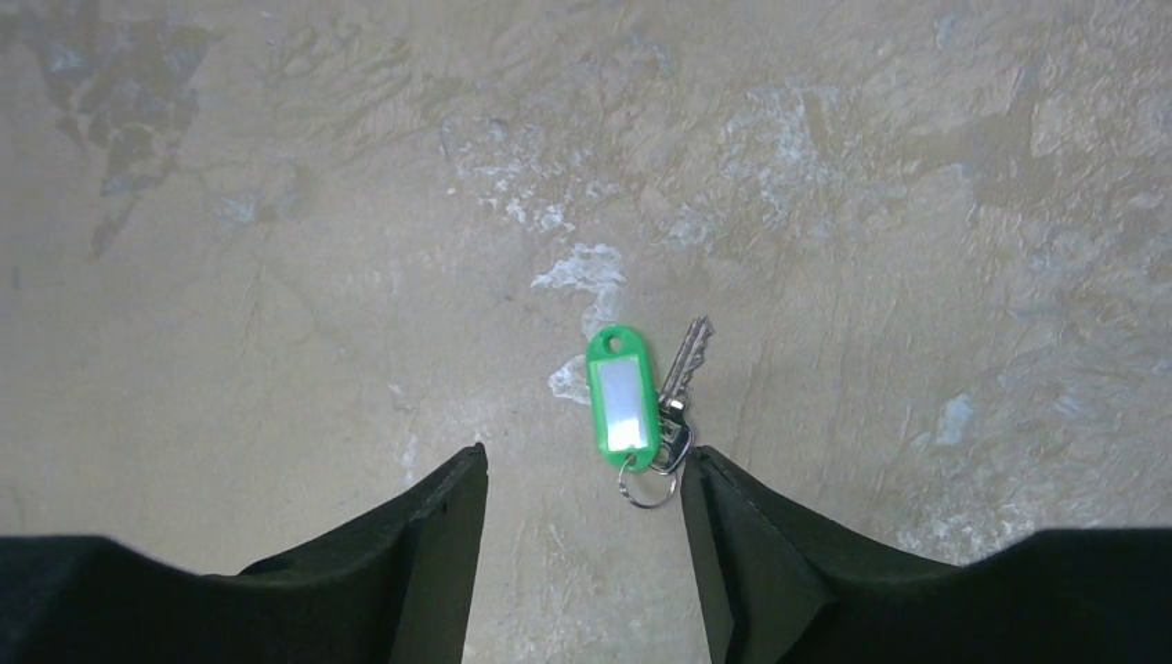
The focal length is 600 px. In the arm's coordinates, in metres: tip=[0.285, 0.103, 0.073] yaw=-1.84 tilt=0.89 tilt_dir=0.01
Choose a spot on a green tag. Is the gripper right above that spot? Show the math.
Green tag: at (622, 392)
Spot straight below the gripper: (643, 464)
Gap right in the picture ≈ -0.006 m
Gap up in the picture ≈ 0.024 m
Picture right, in the arm's axes = (cos(yaw), sin(yaw)) = (cos(-1.84), sin(-1.84)) = (-0.266, -0.964)
Picture up, in the arm's axes = (-sin(yaw), cos(yaw)) = (0.964, -0.266)
Move = gap right × picture right + gap up × picture up = -0.006 × (-0.266, -0.964) + 0.024 × (0.964, -0.266) = (0.025, -0.001) m
Goal = tip + move = (0.285, 0.103) + (0.025, -0.001) = (0.310, 0.102) m
Length of the move = √(0.025² + (-0.001)²) = 0.025 m
Lined up (within 0.02 m)? 0.025 ≥ 0.02, so no
